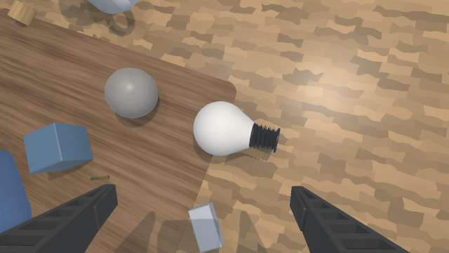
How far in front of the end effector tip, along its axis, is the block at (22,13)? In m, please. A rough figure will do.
0.26 m
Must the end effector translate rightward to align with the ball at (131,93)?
No
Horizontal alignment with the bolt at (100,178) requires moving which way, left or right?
Left
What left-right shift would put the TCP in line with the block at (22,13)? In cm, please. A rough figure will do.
28 cm left
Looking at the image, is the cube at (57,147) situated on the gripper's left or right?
Left
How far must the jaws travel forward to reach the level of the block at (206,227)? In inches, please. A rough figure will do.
4 in
